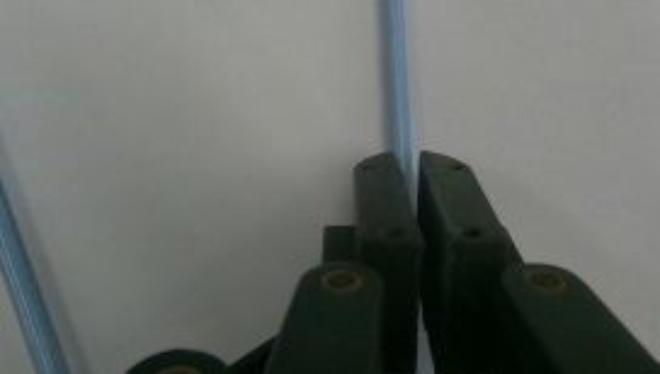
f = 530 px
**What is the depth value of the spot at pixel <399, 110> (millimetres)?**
114 millimetres

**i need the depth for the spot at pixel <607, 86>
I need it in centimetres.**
11.4 centimetres

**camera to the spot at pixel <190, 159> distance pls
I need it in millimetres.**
117 millimetres

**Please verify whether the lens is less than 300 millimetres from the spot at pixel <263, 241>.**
yes

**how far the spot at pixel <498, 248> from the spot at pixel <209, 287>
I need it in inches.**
2.5 inches

